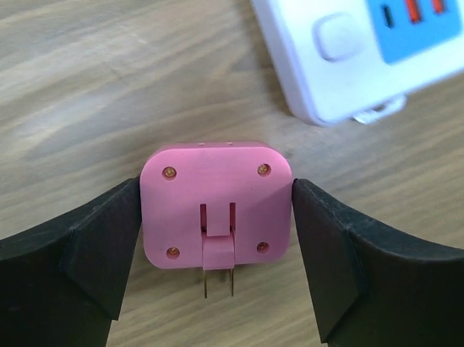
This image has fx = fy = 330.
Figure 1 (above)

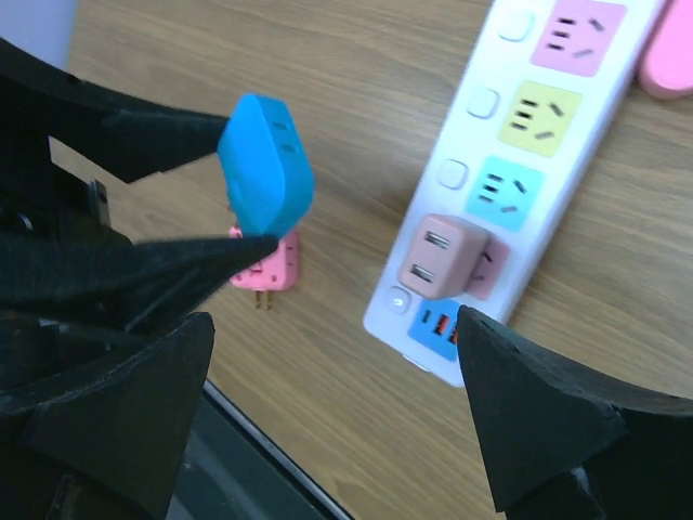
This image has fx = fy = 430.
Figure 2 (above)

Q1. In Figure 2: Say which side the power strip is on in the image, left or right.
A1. Right

